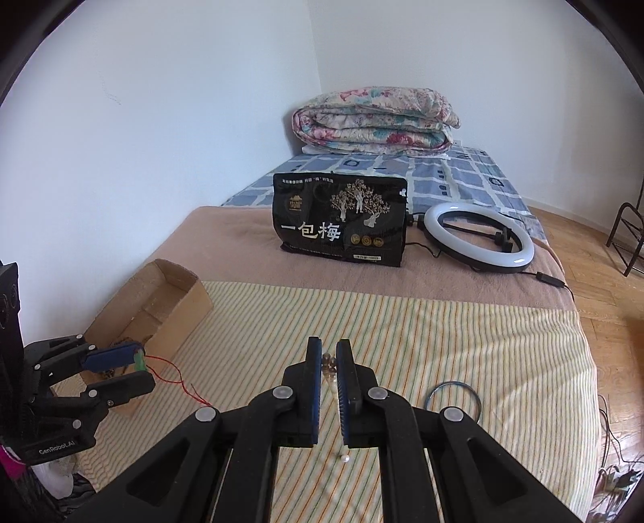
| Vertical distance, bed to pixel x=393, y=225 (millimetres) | 78 |
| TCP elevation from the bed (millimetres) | 157 |
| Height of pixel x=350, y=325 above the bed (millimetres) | 0 |
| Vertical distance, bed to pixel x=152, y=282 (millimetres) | 32 |
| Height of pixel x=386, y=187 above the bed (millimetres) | 131 |
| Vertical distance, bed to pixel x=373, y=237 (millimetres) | 54 |
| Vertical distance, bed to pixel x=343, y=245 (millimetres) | 33 |
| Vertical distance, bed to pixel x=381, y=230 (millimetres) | 67 |
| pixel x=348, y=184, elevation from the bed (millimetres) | 131 |
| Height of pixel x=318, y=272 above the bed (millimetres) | 0 |
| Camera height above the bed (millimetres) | 270 |
